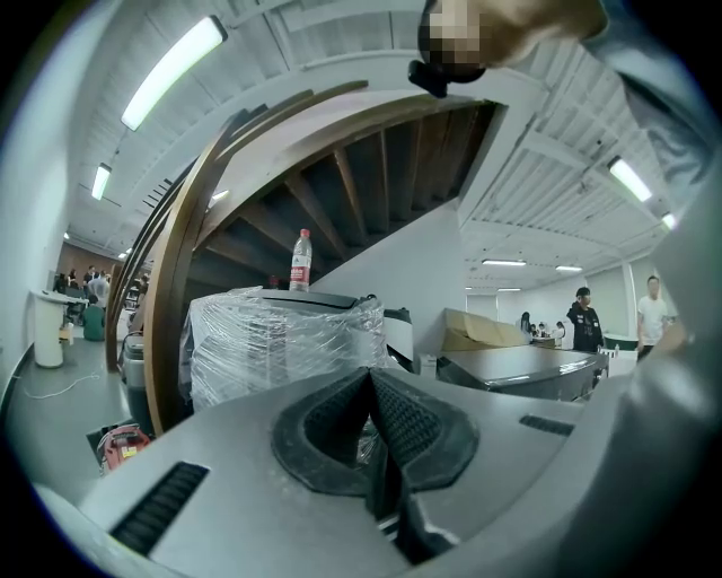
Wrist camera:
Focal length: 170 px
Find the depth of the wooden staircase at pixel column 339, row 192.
The wooden staircase at pixel column 339, row 192 sits about 0.974 metres away.

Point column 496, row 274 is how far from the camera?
It's about 3.979 metres away.

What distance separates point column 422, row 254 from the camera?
Depth: 1.763 metres.

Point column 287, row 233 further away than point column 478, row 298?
no

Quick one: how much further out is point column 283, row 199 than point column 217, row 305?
Looks like 0.416 metres.

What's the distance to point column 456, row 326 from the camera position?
1.230 metres.

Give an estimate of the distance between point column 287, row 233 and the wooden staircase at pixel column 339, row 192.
Around 0.453 metres.

